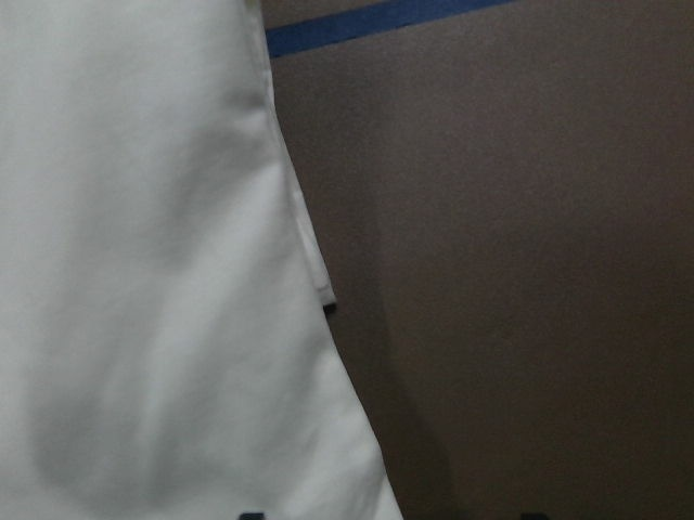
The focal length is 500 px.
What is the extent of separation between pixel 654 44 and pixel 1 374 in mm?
232

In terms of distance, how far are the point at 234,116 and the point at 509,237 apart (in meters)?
0.095

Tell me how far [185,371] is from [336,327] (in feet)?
0.159

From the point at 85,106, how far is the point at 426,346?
5.24 inches

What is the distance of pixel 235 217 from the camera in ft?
0.519

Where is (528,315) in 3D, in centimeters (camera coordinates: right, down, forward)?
(5.7, 1.8, 15.8)

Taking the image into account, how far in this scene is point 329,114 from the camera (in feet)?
0.546

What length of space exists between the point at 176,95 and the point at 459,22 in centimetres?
9.4

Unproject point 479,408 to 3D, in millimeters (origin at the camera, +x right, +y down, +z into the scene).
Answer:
(41, 47, 157)

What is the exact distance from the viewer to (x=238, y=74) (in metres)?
0.156

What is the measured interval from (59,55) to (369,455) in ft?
0.526

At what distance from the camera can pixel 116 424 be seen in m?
0.156

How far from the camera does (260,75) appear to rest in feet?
0.516

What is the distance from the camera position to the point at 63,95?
0.161 meters

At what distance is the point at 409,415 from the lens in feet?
0.522

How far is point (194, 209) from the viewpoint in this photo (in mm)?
158

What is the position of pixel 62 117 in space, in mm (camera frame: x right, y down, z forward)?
(-92, -45, 160)

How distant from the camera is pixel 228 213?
15.8cm
